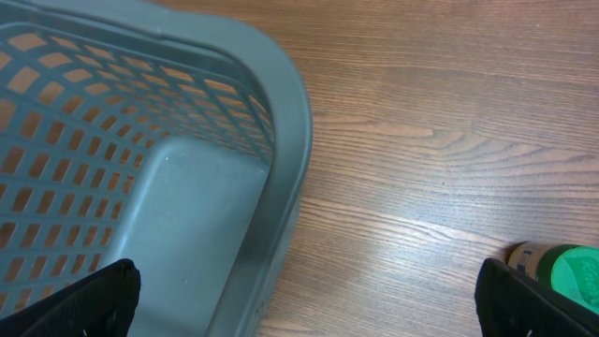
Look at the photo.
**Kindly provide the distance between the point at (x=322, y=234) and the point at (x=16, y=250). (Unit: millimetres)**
It comes to 326 mm.

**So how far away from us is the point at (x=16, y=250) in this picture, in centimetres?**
About 29.4 cm from the camera.

